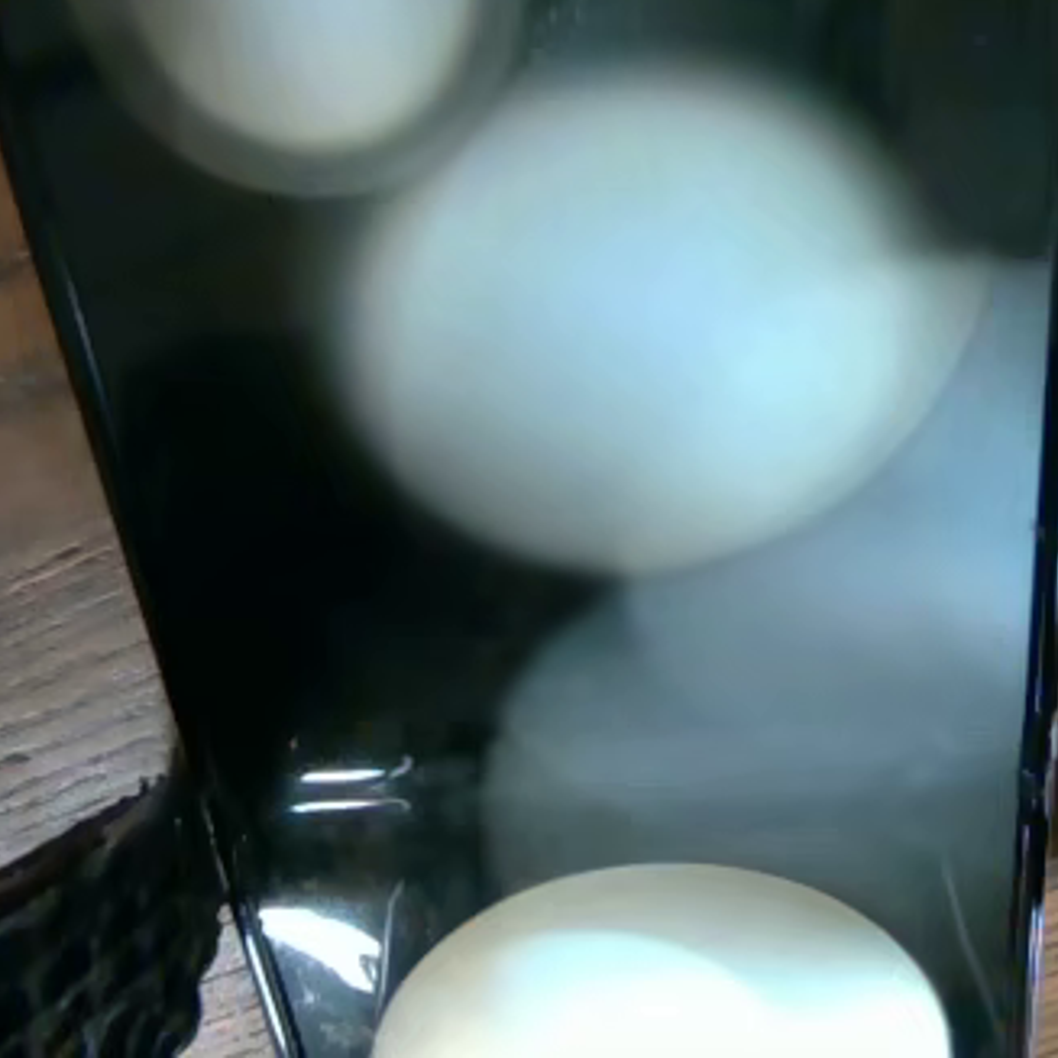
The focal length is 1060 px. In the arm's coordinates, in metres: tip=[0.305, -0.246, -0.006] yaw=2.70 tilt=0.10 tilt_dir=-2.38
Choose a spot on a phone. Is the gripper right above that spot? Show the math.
Phone: pixel (558, 195)
Going straight down, the gripper lands at: (675, 849)
Gap right in the image ≈ -0.009 m
Gap up in the image ≈ 0.058 m
Image right, in the arm's axes = (cos(yaw), sin(yaw)) = (cos(2.70), sin(2.70)) = (-0.904, 0.427)
Image up, in the arm's axes = (-sin(yaw), cos(yaw)) = (-0.427, -0.904)
Move = gap right × image right + gap up × image up = -0.009 × (-0.904, 0.427) + 0.058 × (-0.427, -0.904) = (-0.017, -0.056) m
Target = tip + move = (0.305, -0.246) + (-0.017, -0.056) = (0.288, -0.302) m
Distance to move = √((-0.017)² + (-0.056)²) = 0.059 m
Lined up (within 0.02 m)? 0.059 ≥ 0.02, so no
